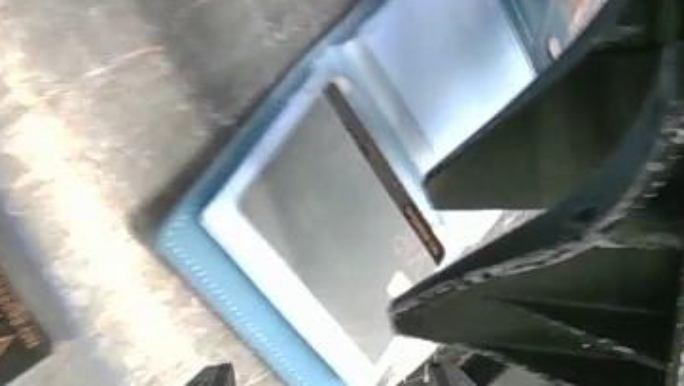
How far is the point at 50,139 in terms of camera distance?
221mm

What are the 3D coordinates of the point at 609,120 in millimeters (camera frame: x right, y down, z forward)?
(75, -20, 233)

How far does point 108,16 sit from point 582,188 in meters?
0.13

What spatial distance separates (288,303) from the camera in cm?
25.6

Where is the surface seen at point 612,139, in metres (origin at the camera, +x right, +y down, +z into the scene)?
(0.077, -0.015, 0.238)

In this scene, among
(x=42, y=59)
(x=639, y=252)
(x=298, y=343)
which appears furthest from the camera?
(x=298, y=343)

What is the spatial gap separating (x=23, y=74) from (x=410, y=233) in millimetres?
137

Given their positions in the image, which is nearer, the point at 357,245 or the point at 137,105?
the point at 137,105

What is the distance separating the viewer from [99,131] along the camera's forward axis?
0.751 ft

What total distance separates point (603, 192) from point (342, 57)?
11.0 centimetres

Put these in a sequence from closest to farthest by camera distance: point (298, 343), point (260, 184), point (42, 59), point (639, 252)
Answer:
1. point (639, 252)
2. point (42, 59)
3. point (260, 184)
4. point (298, 343)

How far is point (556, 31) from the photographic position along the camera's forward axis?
33.1 centimetres

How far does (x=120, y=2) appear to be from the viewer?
22.7 cm

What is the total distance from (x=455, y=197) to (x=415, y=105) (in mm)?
34

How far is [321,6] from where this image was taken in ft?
0.87

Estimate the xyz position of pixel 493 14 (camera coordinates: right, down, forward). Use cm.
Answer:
(5.2, -6.1, 29.3)

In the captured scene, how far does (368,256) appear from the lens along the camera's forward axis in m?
0.28

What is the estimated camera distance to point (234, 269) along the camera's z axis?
0.812 ft

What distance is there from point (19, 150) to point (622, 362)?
166mm

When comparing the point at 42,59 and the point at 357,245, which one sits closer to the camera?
the point at 42,59

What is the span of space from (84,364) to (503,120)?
143mm

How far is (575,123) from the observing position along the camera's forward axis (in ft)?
0.78
